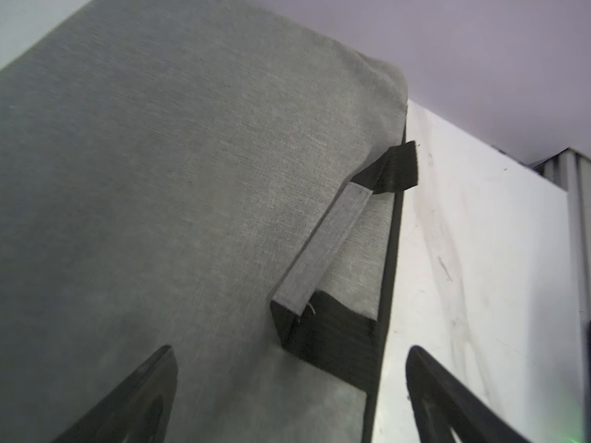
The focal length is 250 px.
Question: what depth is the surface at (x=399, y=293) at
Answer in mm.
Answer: 206 millimetres.

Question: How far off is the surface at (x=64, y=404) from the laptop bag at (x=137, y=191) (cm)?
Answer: 10.1 centimetres.

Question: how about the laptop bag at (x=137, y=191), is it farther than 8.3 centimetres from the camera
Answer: Yes.

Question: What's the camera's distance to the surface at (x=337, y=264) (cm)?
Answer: 15.5 centimetres.

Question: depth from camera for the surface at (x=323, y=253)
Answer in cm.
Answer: 15.4 centimetres.

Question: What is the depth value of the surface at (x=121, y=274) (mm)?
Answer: 135 millimetres.

